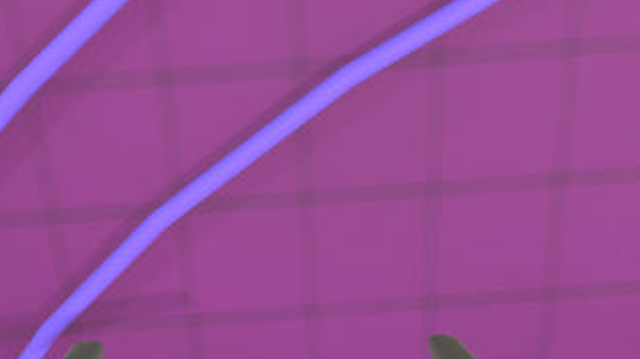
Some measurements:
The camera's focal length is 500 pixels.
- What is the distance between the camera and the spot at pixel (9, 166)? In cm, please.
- 13.7 cm
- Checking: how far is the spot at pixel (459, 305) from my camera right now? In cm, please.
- 16.7 cm
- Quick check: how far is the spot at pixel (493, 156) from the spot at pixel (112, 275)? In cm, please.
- 11.8 cm
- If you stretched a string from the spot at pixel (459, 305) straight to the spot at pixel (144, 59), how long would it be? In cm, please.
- 12.2 cm
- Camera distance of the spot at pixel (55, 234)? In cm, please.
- 14.4 cm
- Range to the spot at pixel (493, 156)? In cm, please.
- 15.5 cm
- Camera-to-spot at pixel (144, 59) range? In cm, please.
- 13.5 cm
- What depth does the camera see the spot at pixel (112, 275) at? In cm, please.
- 14.3 cm
